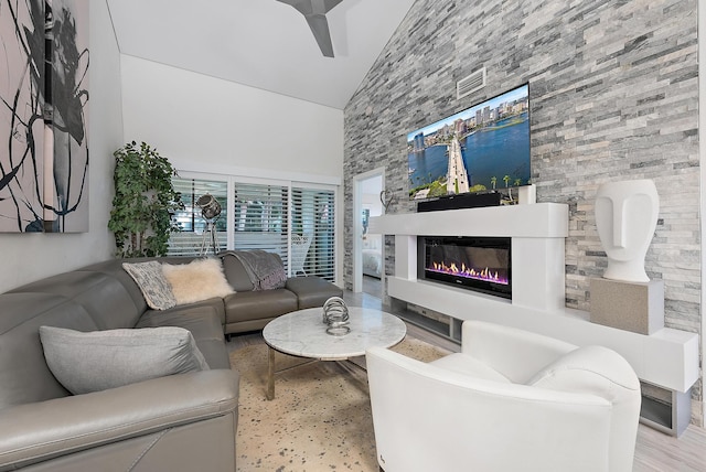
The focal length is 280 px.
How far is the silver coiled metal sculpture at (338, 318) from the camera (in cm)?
181.4
